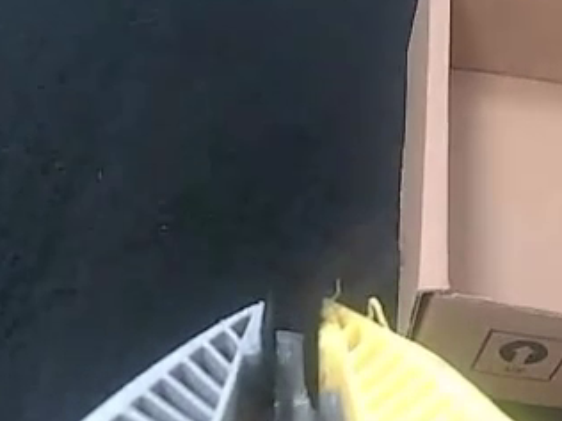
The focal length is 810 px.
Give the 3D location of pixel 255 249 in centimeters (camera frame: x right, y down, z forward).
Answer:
(-0.8, 1.3, 26.8)

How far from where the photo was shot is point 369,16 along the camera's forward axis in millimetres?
353

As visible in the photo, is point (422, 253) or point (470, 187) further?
point (470, 187)

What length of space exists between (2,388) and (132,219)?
0.066 metres

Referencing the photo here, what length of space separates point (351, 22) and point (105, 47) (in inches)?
4.09

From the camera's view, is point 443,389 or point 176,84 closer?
point 443,389

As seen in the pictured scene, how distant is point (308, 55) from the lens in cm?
33.3

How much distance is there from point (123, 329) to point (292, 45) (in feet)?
0.482

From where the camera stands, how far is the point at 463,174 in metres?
0.292

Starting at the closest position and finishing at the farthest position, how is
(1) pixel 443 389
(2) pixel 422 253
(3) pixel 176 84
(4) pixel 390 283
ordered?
(1) pixel 443 389 → (2) pixel 422 253 → (4) pixel 390 283 → (3) pixel 176 84

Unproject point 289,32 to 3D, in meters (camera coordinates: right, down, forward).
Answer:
(0.003, -0.076, 0.342)

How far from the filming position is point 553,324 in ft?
0.658

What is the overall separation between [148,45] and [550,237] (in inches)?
6.85

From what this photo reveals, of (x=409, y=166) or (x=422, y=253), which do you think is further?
(x=409, y=166)

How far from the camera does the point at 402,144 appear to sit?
304 millimetres

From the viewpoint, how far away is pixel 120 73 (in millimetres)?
317

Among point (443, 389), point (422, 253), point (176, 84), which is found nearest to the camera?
point (443, 389)

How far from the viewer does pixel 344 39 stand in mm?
341

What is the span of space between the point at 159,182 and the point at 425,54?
102 mm

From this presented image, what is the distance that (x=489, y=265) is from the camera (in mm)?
267

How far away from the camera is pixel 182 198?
0.281 meters

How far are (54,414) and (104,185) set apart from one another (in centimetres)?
8.3

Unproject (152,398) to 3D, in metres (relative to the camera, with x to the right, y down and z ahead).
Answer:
(-0.016, 0.024, 0.105)
